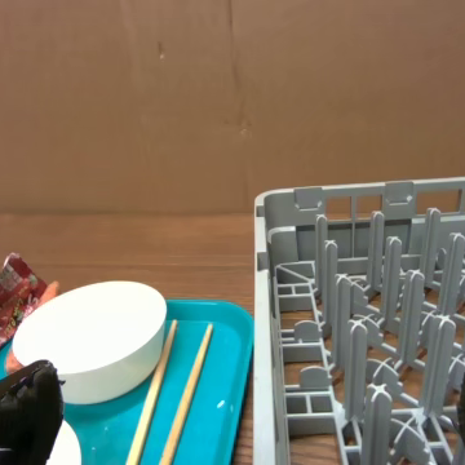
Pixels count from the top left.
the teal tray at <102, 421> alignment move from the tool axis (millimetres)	left: 116, down: 185
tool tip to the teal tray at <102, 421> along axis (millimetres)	149
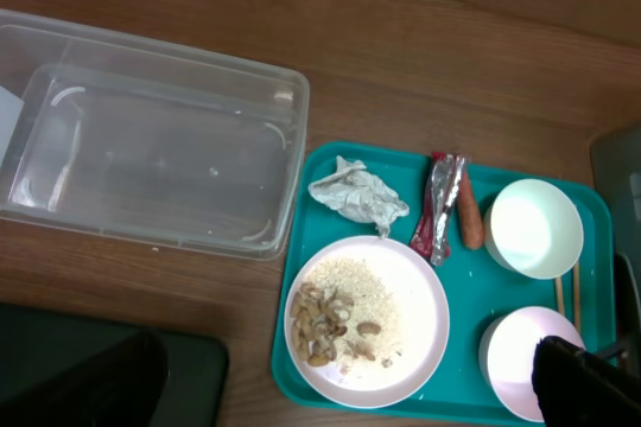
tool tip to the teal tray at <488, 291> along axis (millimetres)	315
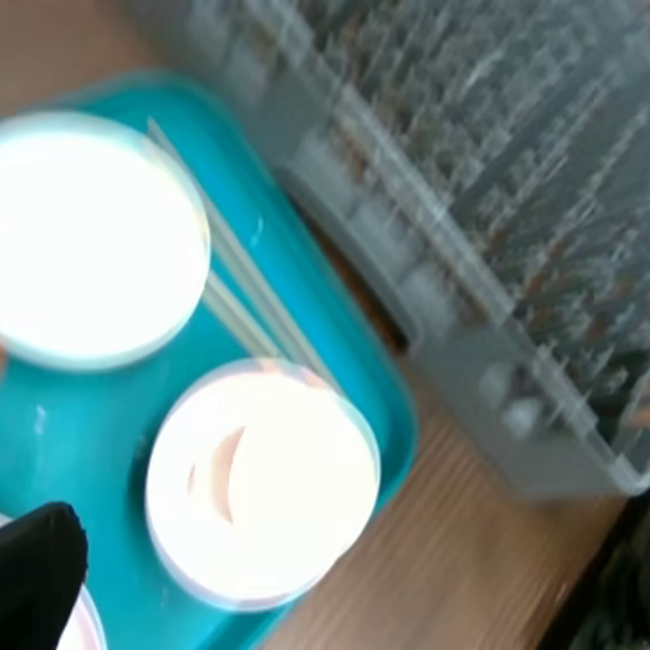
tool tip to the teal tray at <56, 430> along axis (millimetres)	173
